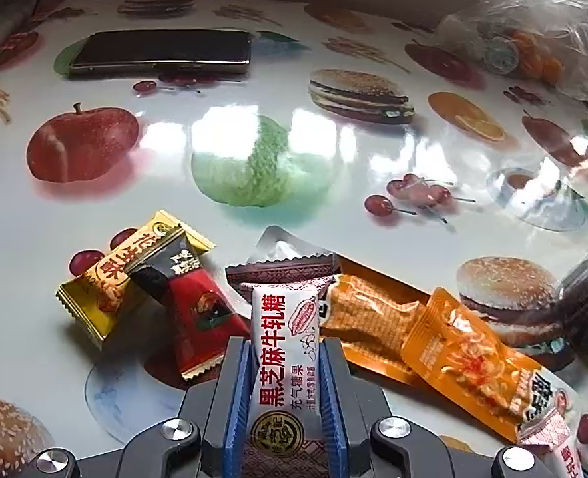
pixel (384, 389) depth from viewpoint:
17.9 centimetres.
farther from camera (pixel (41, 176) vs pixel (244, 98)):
Pixel (244, 98).
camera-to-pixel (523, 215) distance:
27.4 centimetres.
